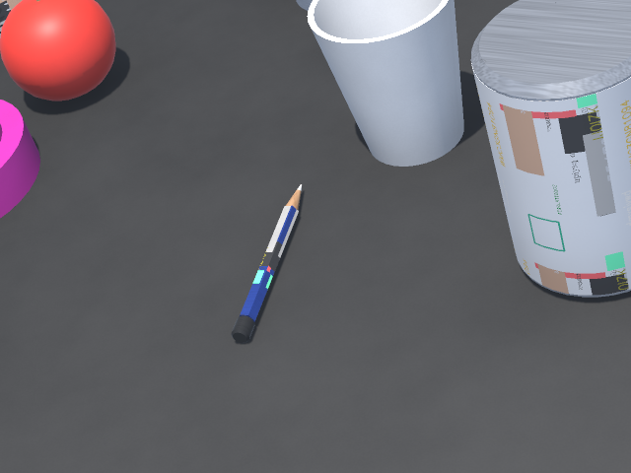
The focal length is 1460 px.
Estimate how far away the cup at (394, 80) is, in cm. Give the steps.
Actual size ≈ 5.7 cm
Opposite edges: (338, 85), (459, 75)
Size in the image = sqrt((459 - 338)^2 + (85 - 75)^2) = 121 px
Depth = focal length * actual size / size in the image = 1460 * 5.7 / 121 = 68.8 cm
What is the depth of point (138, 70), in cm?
83.8
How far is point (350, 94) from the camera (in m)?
0.683
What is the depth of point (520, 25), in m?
0.572
